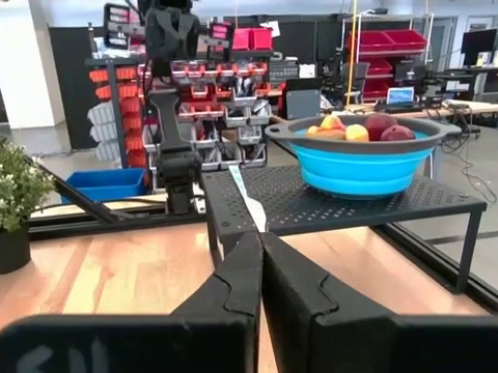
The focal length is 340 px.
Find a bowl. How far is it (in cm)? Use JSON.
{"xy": [366, 170], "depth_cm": 37.9}
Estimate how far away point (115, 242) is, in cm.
62.9
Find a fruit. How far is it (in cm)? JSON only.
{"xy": [392, 133], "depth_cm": 43.5}
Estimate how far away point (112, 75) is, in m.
2.526
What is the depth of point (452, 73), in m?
4.589
